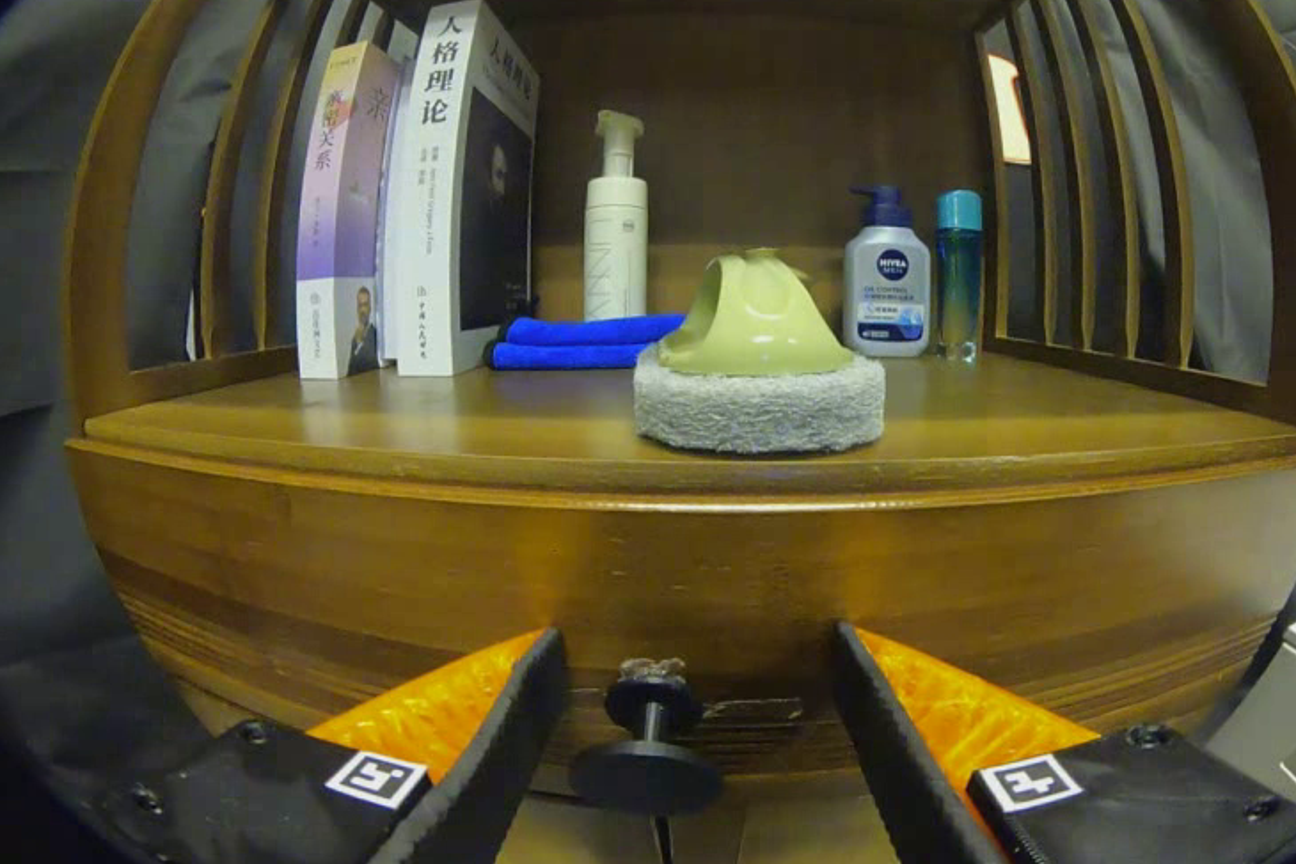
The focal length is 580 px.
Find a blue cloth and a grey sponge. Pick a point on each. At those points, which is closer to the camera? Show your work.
Blue cloth: at (643, 329), depth ≈ 32.6 cm
Grey sponge: at (707, 414), depth ≈ 15.4 cm
Depths: 15.4 < 32.6
Closer: grey sponge
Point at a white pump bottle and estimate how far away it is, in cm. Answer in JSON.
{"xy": [611, 192], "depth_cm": 36.1}
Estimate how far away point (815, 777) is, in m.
0.144
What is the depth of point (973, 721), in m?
0.091
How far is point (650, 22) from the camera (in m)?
0.423
